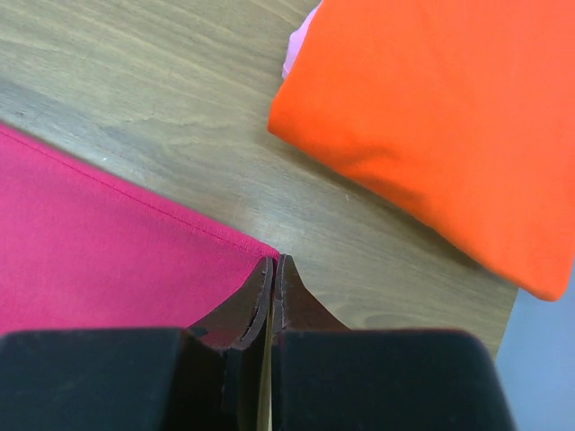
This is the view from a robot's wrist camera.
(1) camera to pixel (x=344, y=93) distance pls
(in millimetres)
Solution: 179
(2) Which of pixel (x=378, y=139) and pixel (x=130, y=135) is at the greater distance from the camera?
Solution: pixel (x=130, y=135)
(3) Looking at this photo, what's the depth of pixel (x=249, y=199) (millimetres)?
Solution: 231
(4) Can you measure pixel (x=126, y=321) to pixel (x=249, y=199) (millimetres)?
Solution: 105
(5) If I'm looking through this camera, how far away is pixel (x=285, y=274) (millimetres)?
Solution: 121
